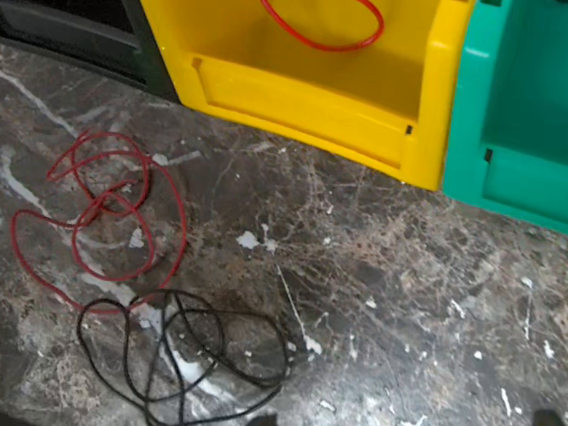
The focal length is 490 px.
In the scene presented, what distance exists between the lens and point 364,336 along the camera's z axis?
0.23 meters

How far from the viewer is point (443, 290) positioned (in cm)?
20.9

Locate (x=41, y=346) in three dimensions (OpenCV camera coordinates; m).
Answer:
(-0.122, 0.064, 0.306)

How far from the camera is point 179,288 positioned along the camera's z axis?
0.27 m

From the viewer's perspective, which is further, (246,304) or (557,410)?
(246,304)

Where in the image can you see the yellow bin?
[311,108]

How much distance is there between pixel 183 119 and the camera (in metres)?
0.27

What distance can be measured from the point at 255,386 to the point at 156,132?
0.13 metres

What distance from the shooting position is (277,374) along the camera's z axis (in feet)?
0.80

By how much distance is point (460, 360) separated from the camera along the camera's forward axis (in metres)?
0.21

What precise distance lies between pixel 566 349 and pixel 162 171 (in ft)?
0.69

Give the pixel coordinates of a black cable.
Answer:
(179, 365)

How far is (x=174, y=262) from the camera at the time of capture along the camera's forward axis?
270 millimetres

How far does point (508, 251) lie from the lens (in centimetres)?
19.6

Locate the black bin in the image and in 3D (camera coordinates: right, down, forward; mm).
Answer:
(45, 28), at (-106, -82, 253)

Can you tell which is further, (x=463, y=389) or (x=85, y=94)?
(x=85, y=94)

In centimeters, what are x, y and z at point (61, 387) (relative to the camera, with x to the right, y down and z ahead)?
(-10.9, 8.3, 30.1)

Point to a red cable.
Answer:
(100, 213)

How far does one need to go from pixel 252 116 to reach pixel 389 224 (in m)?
0.07

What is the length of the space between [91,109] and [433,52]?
0.21 m

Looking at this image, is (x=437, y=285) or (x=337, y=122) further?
(x=437, y=285)
